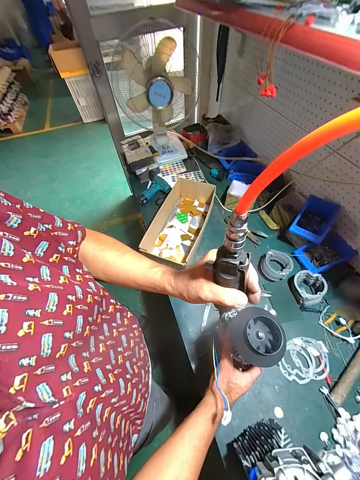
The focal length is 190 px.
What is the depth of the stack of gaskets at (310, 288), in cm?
68.5
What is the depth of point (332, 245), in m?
0.717
